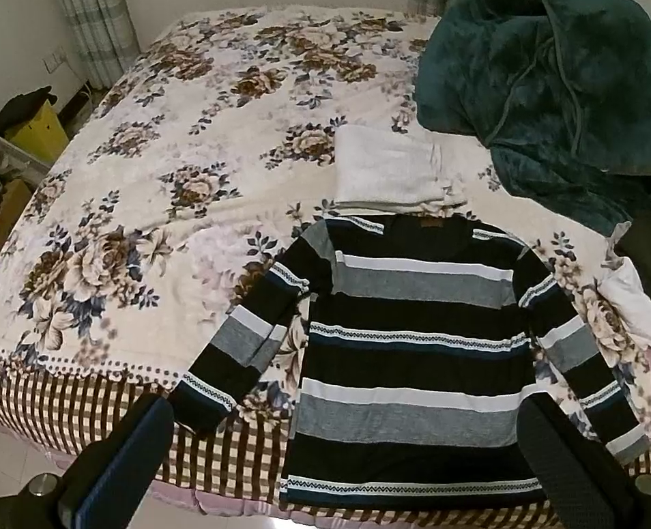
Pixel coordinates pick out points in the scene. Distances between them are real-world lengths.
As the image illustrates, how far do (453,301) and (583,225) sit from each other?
433 mm

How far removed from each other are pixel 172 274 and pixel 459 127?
855mm

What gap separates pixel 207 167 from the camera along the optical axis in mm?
1095

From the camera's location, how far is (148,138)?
3.985 feet

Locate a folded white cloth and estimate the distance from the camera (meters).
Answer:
(388,168), 0.997 meters

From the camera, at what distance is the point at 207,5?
2.051 metres

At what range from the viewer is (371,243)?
0.914 metres

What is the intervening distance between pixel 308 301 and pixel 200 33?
1469 millimetres

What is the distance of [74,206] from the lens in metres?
1.078

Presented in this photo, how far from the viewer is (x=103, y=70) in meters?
2.347

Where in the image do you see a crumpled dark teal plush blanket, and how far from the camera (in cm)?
[552, 96], 103.7 cm

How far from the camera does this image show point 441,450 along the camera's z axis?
2.181 ft

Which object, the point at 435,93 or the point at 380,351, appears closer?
the point at 380,351

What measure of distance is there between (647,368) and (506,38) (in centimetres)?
101.7

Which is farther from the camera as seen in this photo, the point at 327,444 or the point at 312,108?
the point at 312,108

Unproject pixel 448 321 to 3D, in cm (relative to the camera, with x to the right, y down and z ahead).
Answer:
(24.0, 11.0, 80.1)

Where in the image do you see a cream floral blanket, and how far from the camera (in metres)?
[177,192], 1.050 metres

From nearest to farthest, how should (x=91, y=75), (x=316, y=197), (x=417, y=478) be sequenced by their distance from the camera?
(x=417, y=478) < (x=316, y=197) < (x=91, y=75)

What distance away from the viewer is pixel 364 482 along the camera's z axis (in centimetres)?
64.9

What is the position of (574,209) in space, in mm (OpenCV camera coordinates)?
(626, -143, 938)
